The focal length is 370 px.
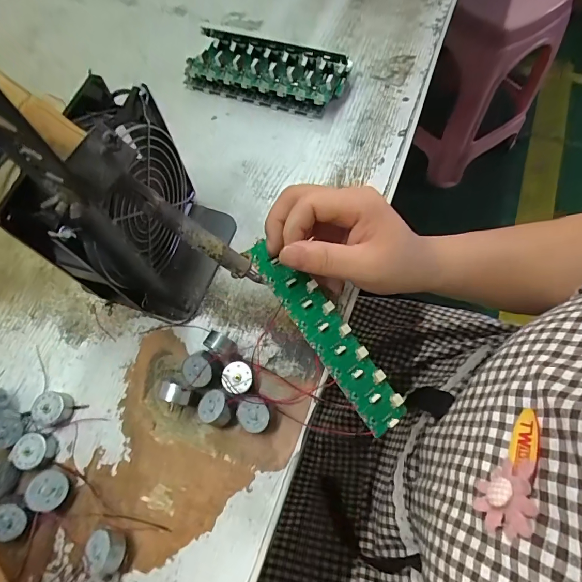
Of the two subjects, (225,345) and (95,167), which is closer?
(95,167)

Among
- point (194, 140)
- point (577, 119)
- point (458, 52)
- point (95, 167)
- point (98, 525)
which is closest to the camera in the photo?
point (95, 167)

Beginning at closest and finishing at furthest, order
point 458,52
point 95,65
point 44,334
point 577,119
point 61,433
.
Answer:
point 61,433 < point 44,334 < point 95,65 < point 458,52 < point 577,119

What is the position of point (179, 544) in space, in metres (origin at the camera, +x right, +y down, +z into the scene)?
(-0.073, 0.165, 0.241)

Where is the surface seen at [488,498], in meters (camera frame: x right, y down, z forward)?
(0.101, 0.106, 0.188)

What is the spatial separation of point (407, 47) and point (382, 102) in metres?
0.092

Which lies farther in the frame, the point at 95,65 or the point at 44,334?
the point at 95,65

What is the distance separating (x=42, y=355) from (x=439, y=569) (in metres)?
0.312

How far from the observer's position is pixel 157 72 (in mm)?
421

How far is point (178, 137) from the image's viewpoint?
1.267 ft

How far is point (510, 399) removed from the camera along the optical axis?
0.714 ft

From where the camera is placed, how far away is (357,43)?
1.377ft

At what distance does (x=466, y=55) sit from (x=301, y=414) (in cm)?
93.7

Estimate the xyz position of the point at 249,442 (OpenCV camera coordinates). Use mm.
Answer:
(-30, 108, 262)

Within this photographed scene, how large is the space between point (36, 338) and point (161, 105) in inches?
10.67

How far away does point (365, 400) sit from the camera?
248 mm

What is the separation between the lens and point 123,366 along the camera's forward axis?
0.945ft

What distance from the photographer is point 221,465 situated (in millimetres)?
258

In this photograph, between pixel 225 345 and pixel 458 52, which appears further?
pixel 458 52

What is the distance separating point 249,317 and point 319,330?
0.224 ft

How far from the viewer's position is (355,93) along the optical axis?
1.261 feet

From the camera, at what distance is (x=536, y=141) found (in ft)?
3.636

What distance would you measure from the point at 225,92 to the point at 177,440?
0.345 metres
